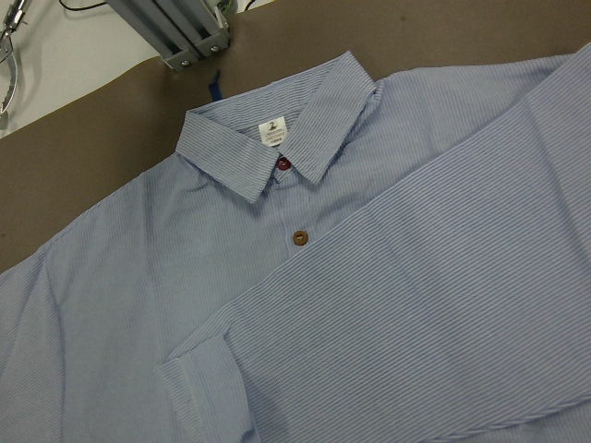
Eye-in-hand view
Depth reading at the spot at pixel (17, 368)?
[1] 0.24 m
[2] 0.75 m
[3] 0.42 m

[3]

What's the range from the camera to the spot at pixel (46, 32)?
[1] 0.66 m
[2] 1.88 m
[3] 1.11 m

[1]

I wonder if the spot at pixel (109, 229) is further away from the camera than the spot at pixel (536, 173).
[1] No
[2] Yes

[2]

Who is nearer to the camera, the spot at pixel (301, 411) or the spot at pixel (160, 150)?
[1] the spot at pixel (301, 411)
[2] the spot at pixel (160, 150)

[1]

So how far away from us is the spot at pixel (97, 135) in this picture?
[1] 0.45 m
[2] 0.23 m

[1]

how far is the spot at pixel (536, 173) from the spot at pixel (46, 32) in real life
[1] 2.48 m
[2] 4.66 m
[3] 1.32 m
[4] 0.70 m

[4]

